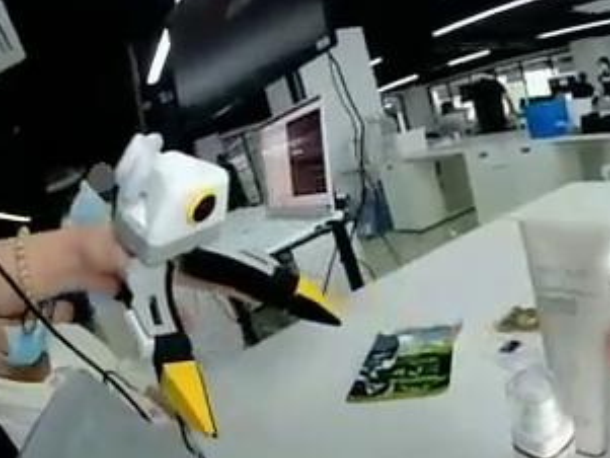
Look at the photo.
| point 367,404 z-depth (inches) | 16.5 |
| excess range of point 570,134 relative to point 203,17 (inches) | 58.9 |
| point 114,240 camera range (inches) | 12.2 |
| shallower of point 503,165 and point 576,57 | point 503,165 |
